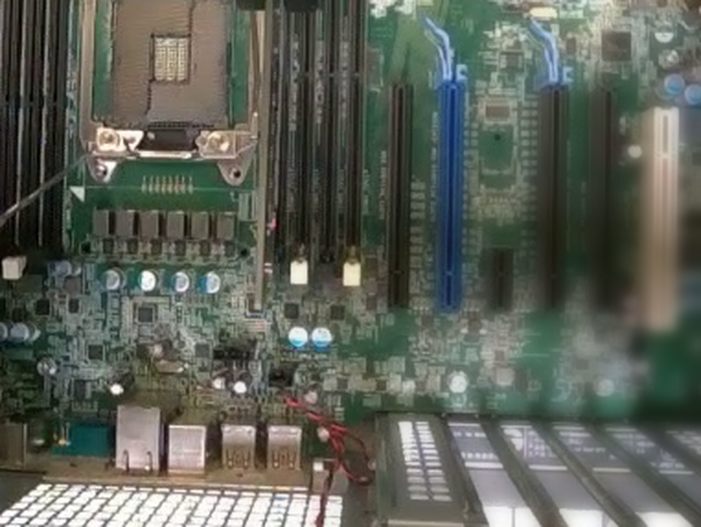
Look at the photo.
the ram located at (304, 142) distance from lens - 0.293 metres
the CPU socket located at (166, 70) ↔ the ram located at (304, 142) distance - 0.065 metres
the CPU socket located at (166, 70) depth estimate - 0.294 metres
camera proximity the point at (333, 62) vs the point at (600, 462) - the point at (600, 462)
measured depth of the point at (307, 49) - 0.291 metres
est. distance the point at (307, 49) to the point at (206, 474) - 0.171 metres
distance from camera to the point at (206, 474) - 0.274 metres
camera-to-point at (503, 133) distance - 0.294 metres
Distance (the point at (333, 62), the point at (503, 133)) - 0.075 metres
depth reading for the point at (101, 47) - 0.295 metres
